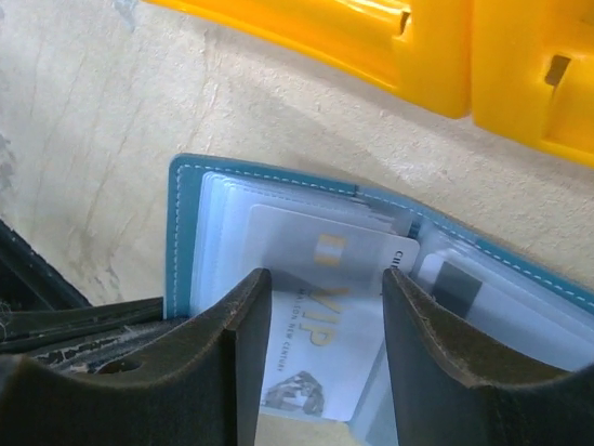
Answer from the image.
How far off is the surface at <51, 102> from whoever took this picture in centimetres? 25.2
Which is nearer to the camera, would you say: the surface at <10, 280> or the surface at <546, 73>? surface at <546, 73>
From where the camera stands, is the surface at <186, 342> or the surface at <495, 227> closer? surface at <186, 342>
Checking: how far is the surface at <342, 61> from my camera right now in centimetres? 11.3
